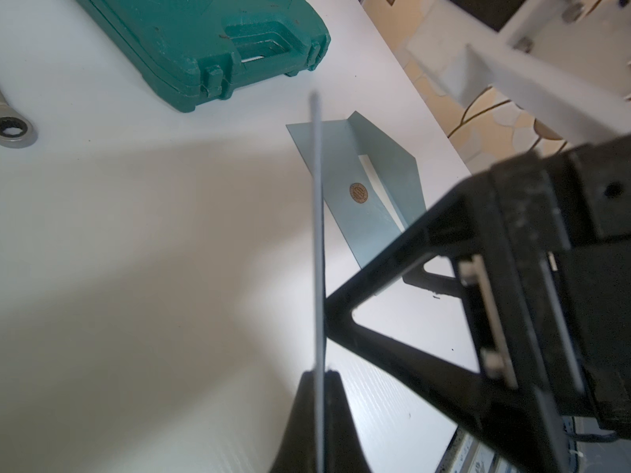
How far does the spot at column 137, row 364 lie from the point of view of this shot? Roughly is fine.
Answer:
Approx. 7 inches.
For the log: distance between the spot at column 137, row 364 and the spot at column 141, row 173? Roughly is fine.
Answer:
Approx. 5 inches.
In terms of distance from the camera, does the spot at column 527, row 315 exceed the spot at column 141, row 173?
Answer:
No.
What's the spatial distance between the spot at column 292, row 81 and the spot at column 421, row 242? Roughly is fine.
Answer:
Approx. 13 inches.
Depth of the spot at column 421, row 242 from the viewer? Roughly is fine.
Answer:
Approx. 4 inches.
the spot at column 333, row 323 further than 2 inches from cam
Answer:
Yes.
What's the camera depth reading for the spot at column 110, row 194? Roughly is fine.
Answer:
Approx. 8 inches.
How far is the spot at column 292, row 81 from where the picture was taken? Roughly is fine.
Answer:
Approx. 14 inches.
